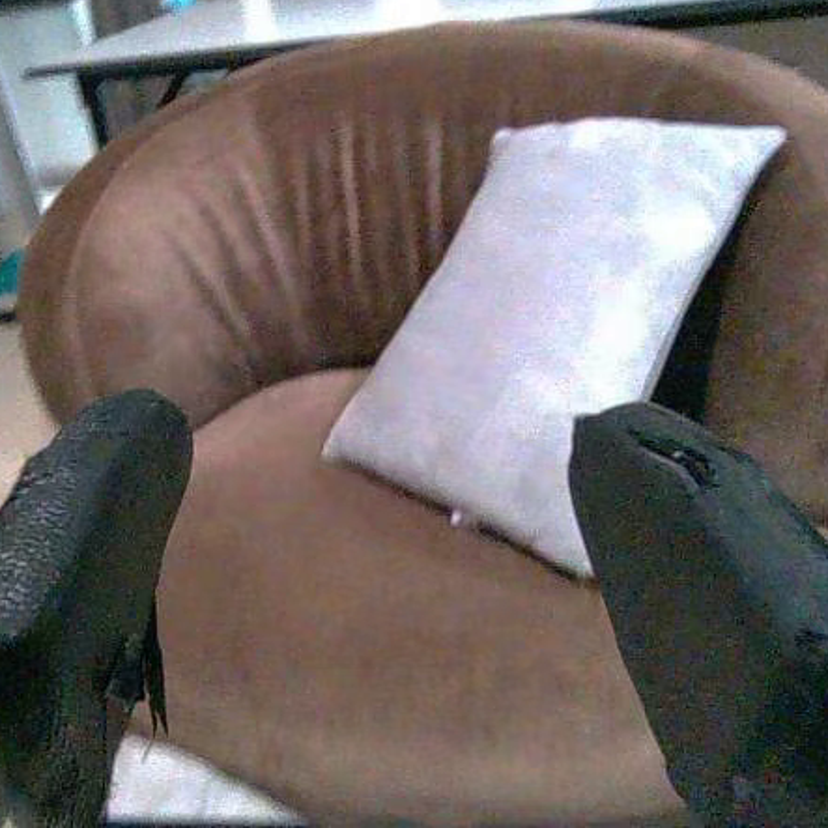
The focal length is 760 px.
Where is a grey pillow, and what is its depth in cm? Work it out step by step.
Position in the image: (600, 219)
Opposite edges: (458, 509), (630, 120)
Apparent size = √((630 - 458)² + (509 - 120)²) = 425 px
Real size ≈ 38.5 cm
Depth = focal length · real size / apparent size = 760 · 38.5 / 425 = 68.8 cm
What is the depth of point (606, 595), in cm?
9.3
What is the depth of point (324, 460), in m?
0.765
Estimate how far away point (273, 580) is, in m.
0.641
